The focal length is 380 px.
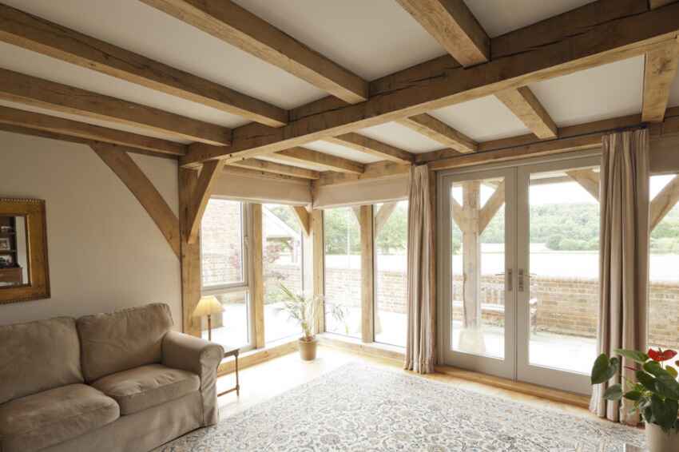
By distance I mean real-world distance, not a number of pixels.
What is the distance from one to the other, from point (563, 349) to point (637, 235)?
1.25 m

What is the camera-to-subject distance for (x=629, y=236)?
288 cm

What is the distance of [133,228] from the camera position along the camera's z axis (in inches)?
135

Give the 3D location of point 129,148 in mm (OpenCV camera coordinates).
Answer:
(-1900, -698, 3404)

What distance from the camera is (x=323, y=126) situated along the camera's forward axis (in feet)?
8.10

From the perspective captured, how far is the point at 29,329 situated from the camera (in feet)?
8.57

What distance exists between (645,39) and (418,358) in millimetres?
3455

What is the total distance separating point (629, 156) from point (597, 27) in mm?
1834

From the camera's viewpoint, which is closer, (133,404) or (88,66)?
(88,66)

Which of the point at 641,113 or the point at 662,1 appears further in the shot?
the point at 641,113

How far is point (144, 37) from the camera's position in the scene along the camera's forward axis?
5.51 ft

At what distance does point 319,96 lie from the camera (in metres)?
2.45

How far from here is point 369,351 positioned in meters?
4.77

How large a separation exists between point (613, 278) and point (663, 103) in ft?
4.31

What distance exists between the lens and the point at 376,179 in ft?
15.1

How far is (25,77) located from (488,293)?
4.04 metres

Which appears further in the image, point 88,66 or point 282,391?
point 282,391

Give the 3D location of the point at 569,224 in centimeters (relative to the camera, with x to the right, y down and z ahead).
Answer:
(211, -1, 345)

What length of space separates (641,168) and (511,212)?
3.52 ft

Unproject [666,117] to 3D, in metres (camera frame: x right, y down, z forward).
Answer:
(2.44, -0.81, 2.80)

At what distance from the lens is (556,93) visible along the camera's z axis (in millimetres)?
2441

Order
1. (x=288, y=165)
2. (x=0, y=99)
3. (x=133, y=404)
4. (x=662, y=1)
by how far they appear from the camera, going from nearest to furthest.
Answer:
(x=662, y=1) → (x=0, y=99) → (x=133, y=404) → (x=288, y=165)

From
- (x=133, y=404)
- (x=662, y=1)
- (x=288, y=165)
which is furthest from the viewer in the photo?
(x=288, y=165)
